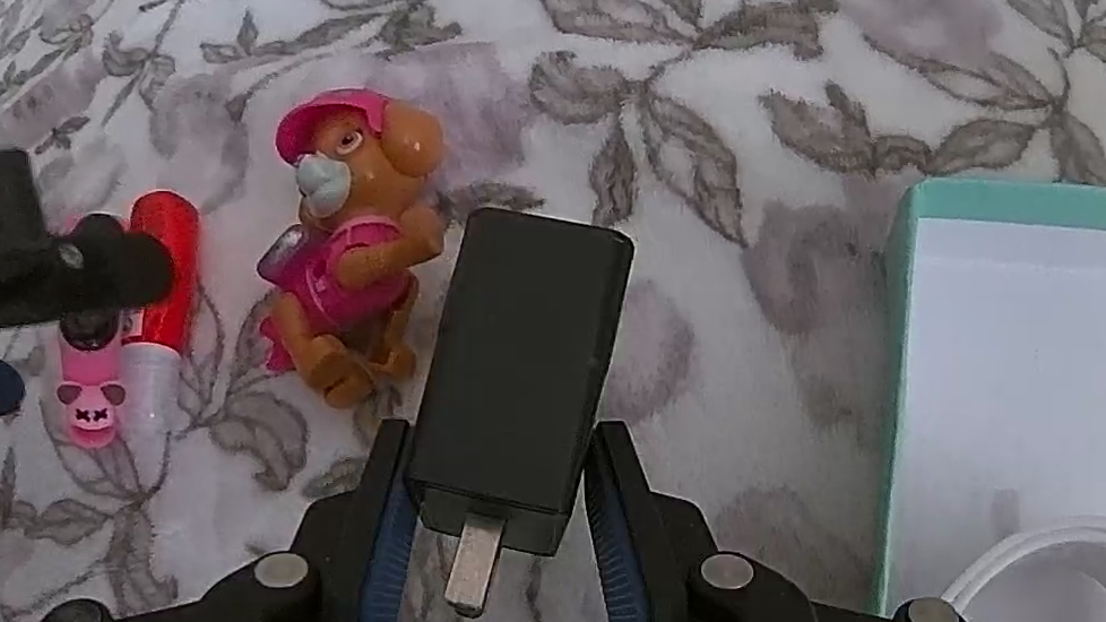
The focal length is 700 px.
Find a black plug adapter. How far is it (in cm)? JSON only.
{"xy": [528, 325], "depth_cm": 10.6}
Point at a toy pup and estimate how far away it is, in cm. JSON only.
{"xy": [359, 150], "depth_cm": 16.5}
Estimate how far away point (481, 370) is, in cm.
10.3
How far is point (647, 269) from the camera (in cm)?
16.2
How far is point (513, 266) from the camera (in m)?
0.111
